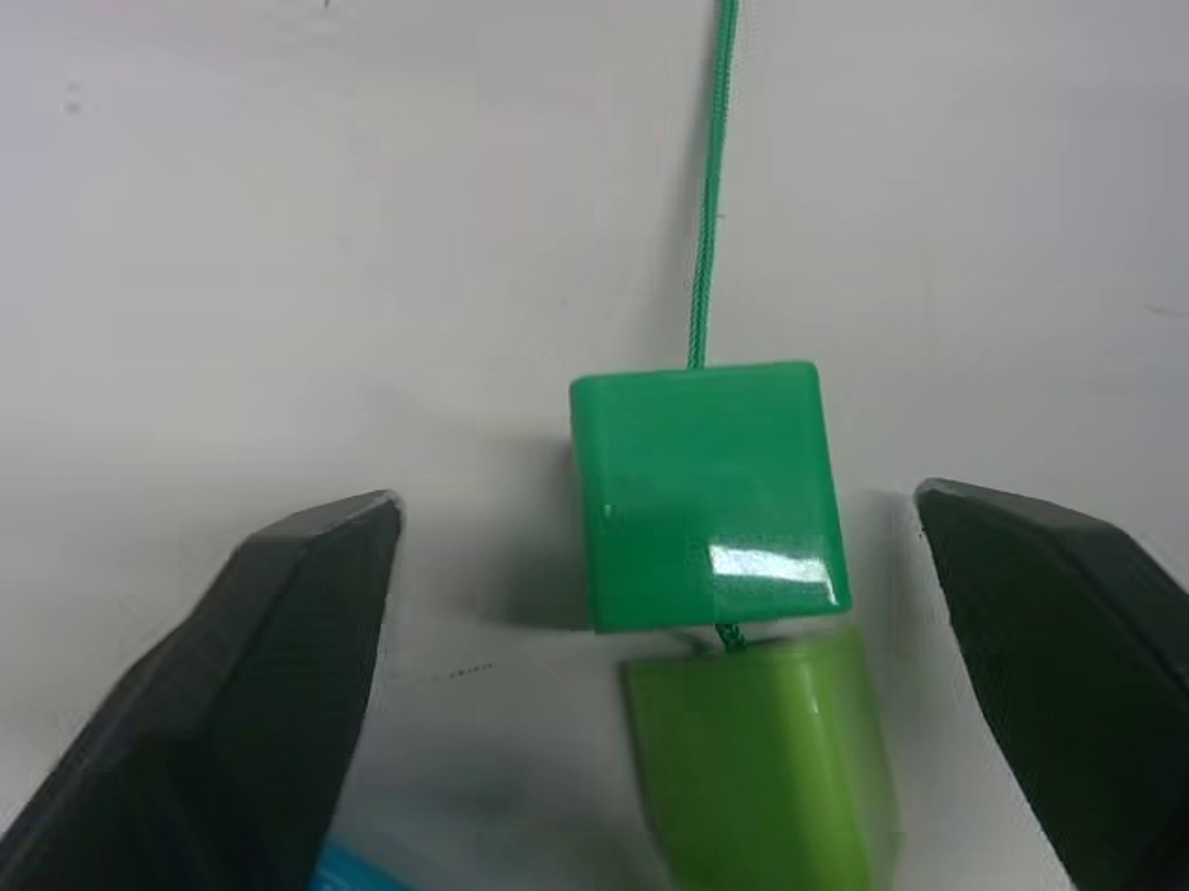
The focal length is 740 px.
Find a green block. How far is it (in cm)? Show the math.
Pixel: (703, 464)
Edges: (698, 370), (721, 622)
Size in the image = √((721 - 698)² + (622 - 370)²) = 253 px
Actual size ≈ 2.7 cm
Distance = focal length × actual size / size in the image = 740 × 2.7 / 253 = 7.9 cm
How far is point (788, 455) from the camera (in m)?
0.080
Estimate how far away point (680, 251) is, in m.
0.111
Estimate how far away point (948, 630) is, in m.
0.099
